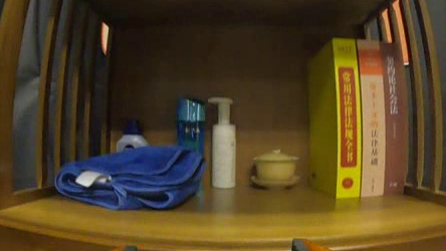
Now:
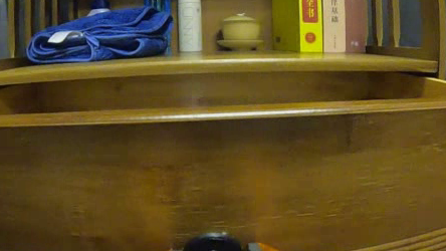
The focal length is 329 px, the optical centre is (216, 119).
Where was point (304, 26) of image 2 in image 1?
[342, 171]
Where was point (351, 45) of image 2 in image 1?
[389, 187]
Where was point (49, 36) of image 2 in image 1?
[77, 175]
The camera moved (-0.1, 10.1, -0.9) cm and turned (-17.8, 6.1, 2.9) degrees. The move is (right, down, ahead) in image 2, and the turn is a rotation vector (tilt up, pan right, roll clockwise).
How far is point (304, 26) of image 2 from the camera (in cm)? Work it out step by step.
In image 1: (342, 171)
Lens distortion: too large to triangulate
Depth by eye ~ 50.7 cm
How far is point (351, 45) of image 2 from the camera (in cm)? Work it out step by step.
In image 1: (389, 187)
Lens distortion: too large to triangulate
Depth by eye ~ 51.6 cm
